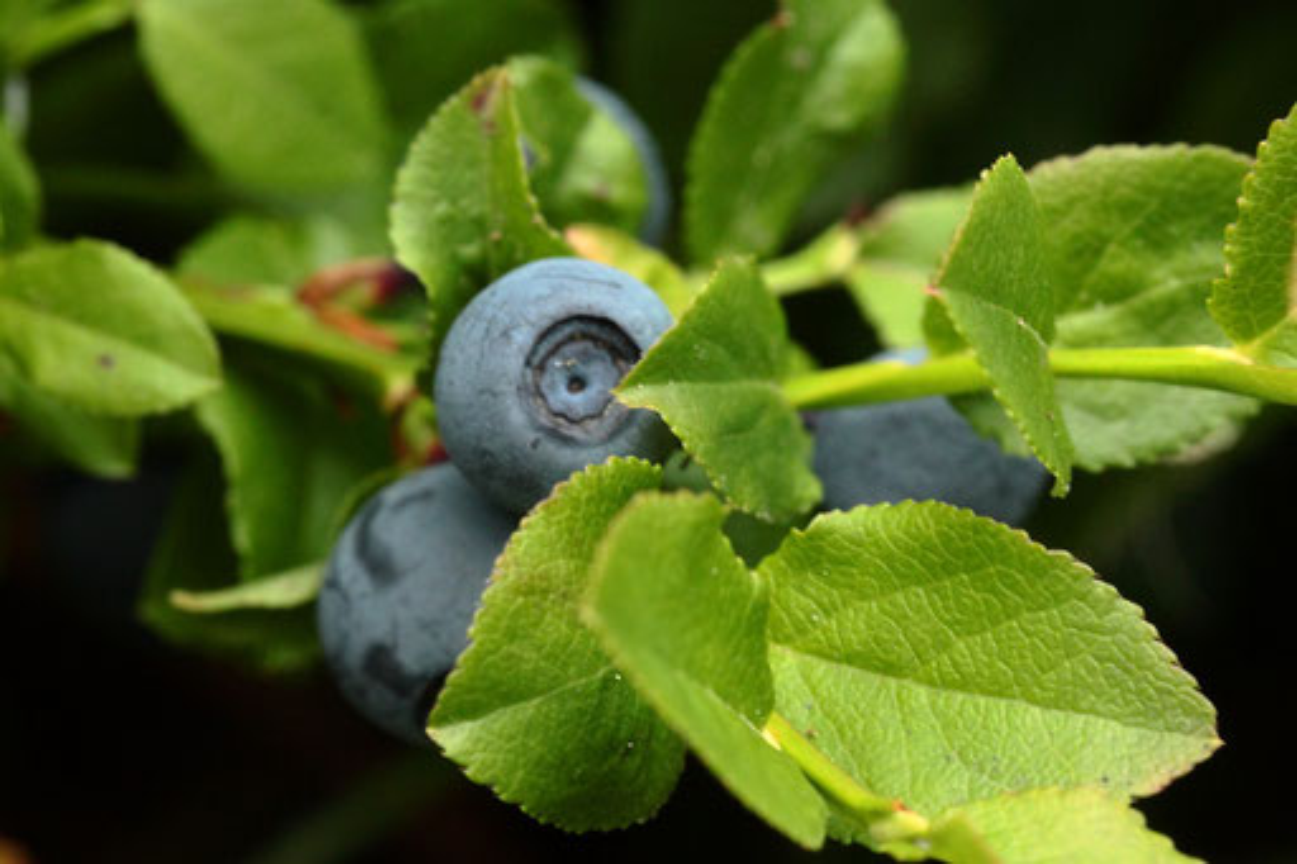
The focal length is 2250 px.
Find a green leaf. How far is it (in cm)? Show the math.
Location: (968, 660)
Edge pixels: (761, 573), (1217, 741)
Size in the image = √((1217 - 761)² + (741 - 573)²) = 486 px
Physical size ≈ 1.5 cm
Distance from the camera = focal length × physical size / size in the image = 2250 × 1.5 / 486 = 6.9 cm
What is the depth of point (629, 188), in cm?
9.0
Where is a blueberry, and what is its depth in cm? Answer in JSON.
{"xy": [406, 594], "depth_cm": 7.7}
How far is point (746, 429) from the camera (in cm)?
7.3
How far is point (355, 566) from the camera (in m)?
0.079
